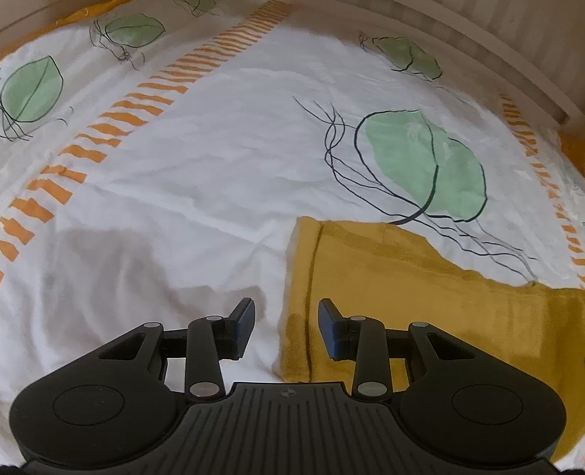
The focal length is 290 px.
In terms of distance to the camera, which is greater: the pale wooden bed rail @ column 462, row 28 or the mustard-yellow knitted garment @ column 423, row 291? pale wooden bed rail
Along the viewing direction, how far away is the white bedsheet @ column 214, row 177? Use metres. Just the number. 0.274
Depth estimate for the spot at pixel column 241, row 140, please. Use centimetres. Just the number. 31.9
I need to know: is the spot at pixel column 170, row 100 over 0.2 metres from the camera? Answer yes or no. yes
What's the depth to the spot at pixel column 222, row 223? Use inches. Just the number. 9.6
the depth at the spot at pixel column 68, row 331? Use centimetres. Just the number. 15.6
